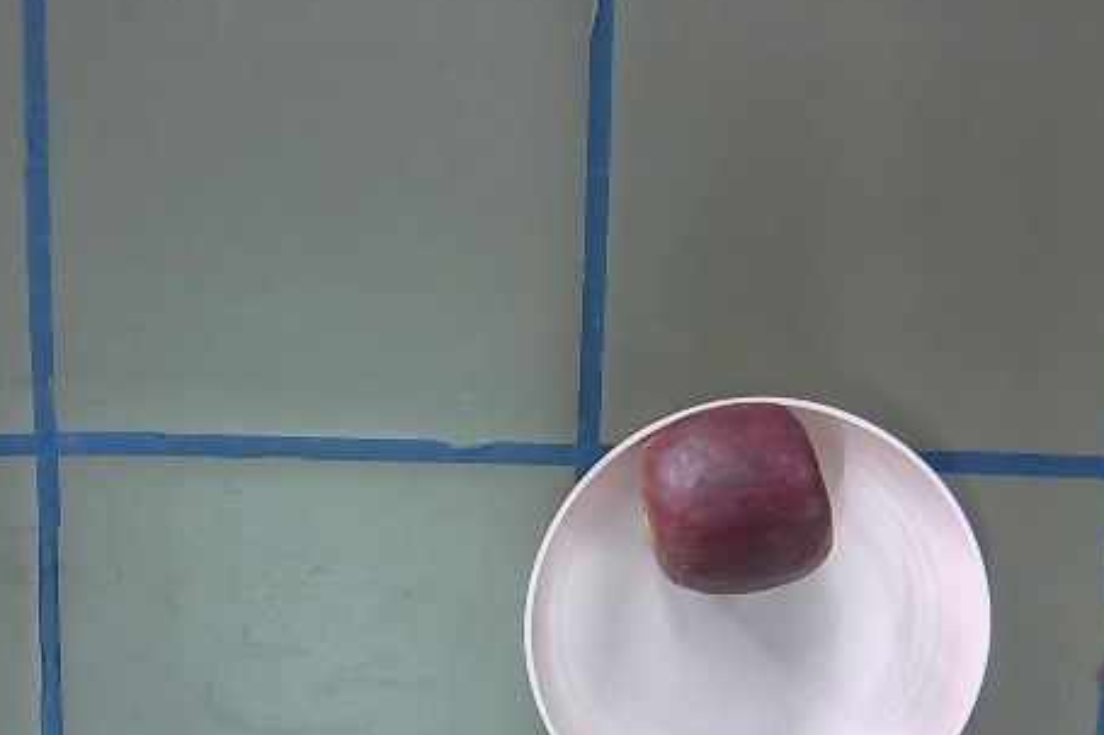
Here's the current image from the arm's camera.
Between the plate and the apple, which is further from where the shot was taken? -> plate
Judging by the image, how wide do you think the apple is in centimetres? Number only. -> 6.8
